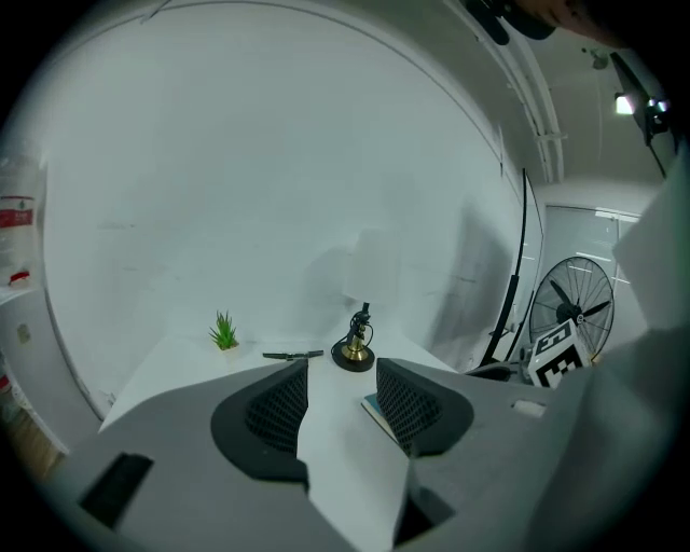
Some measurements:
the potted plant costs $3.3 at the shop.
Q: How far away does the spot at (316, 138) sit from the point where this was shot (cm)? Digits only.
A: 39.5
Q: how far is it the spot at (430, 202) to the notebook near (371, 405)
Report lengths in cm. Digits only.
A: 75.1
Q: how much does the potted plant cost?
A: the potted plant costs $3.3.
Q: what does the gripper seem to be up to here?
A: it looks like it's open and facing a white table with a few items on it, maybe about to pick something up.
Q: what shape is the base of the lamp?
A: the lamp's base is round, like a flat disc.
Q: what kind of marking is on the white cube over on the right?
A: it has a blocky black and white pattern, like a printed marker tag.
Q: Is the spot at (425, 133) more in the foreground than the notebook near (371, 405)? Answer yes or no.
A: No
